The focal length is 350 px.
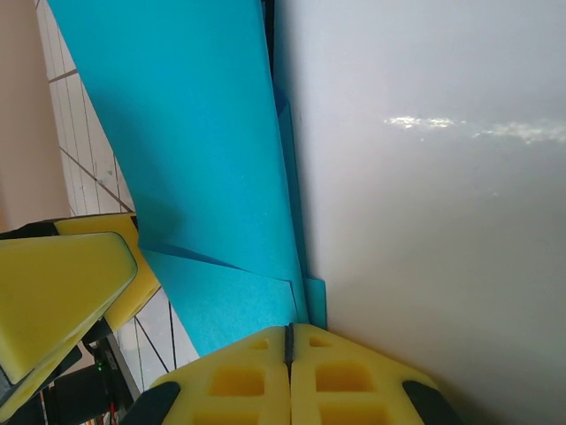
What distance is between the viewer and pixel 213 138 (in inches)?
3.77

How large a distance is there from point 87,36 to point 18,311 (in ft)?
0.30

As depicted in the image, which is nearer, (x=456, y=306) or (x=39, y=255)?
(x=456, y=306)

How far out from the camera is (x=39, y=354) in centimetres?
8.8

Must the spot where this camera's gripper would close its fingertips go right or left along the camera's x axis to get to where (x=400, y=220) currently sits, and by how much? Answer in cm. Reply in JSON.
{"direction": "right", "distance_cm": 2.0}

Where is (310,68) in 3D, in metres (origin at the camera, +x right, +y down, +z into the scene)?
(0.006, -0.033, 0.079)

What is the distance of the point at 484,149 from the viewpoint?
52 mm

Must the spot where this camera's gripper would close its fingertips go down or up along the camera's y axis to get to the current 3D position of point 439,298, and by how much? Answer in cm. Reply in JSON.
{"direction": "up", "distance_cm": 2.0}

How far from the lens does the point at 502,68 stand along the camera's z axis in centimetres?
4.9

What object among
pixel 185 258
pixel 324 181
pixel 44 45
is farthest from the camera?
pixel 44 45

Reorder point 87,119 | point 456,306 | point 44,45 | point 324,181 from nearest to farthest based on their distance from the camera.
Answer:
point 456,306, point 324,181, point 87,119, point 44,45

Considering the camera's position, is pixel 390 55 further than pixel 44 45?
No

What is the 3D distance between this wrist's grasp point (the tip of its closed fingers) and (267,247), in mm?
27

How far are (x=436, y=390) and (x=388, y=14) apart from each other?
66 mm

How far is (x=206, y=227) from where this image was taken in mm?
113

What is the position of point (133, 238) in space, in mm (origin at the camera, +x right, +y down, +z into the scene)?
(-66, 10, 155)

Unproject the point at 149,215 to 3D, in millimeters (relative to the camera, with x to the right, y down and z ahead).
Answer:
(-53, 0, 138)

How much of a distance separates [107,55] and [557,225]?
13.1 cm

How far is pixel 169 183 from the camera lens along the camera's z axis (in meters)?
0.12

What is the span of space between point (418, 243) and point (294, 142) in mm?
40

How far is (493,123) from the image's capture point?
5.1 centimetres

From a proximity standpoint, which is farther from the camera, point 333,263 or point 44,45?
point 44,45

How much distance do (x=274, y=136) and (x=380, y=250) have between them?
0.04 meters

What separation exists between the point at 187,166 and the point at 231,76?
0.03 metres

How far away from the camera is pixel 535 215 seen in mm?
48

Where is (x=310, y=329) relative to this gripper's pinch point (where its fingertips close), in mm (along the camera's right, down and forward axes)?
(5, -7, -8)

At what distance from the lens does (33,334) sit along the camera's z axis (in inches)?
3.45
